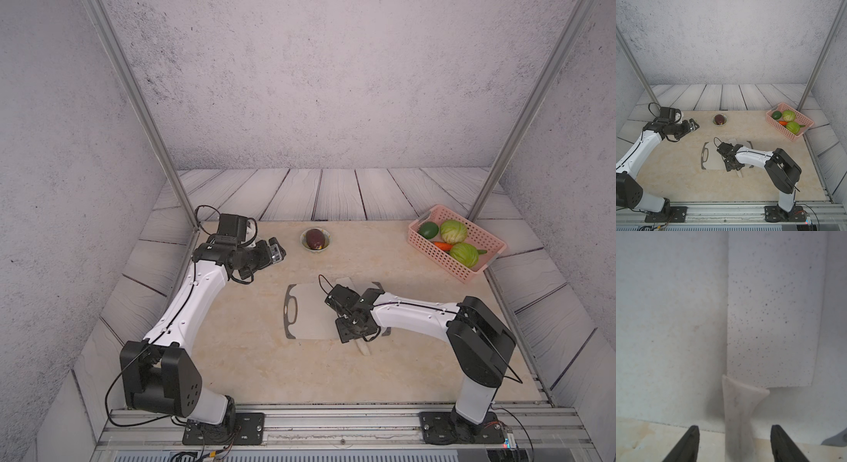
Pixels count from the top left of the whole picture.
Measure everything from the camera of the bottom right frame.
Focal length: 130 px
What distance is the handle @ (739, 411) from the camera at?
around 101 mm
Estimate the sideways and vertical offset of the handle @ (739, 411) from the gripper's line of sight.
right by 3 mm / up by 3 mm
